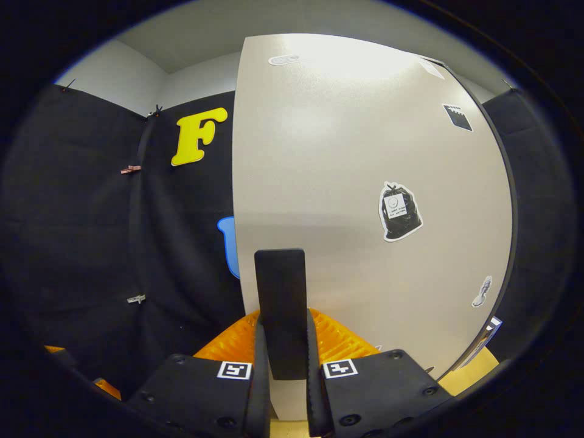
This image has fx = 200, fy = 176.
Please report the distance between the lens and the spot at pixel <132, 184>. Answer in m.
0.576 meters.
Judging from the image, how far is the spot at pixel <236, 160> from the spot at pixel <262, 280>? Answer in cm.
10.8 centimeters.
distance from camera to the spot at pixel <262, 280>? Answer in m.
0.112 meters.
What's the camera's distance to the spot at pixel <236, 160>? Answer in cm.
15.1 centimeters.
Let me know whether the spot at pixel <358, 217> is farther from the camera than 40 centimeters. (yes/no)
No.
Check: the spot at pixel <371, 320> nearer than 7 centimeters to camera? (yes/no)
No.
